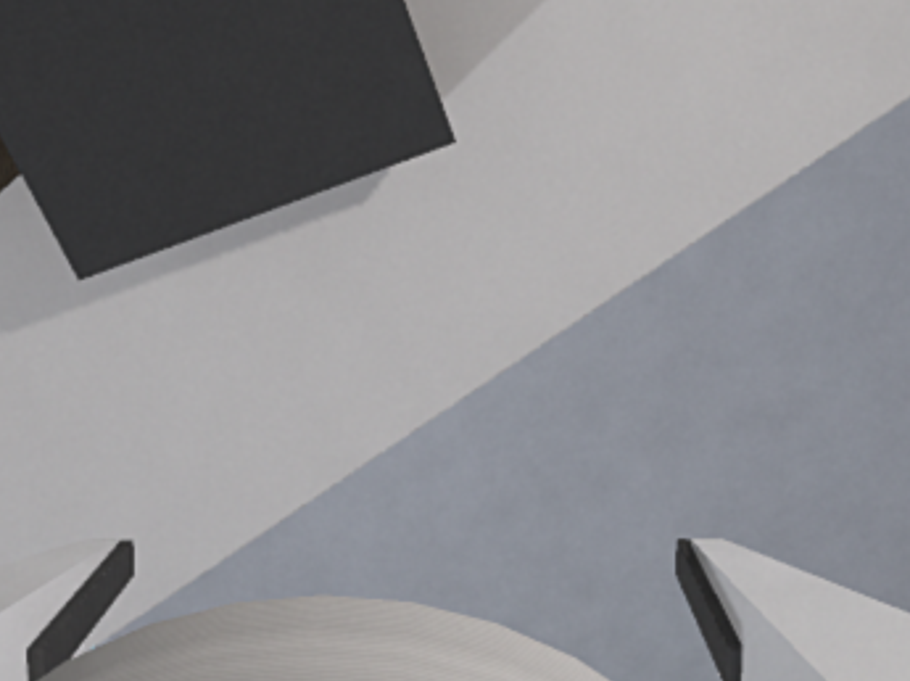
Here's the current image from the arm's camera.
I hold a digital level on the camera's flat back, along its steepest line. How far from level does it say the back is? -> around 24°
